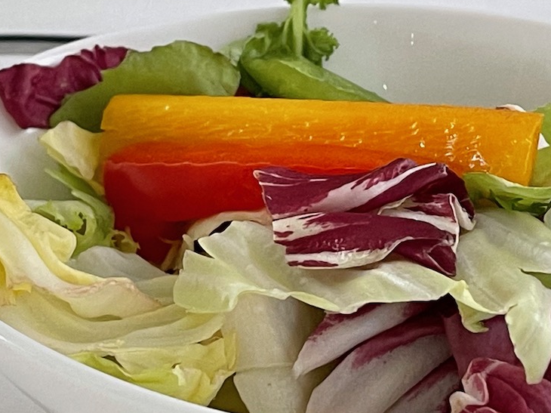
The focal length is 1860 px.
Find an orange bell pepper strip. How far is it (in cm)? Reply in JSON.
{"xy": [336, 129], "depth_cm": 31.6}
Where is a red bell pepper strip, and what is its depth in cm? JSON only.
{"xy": [207, 183], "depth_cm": 30.6}
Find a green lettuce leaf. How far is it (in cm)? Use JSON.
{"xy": [401, 280], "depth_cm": 27.0}
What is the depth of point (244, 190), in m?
0.305
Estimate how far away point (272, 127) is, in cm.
31.8
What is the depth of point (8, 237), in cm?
27.9
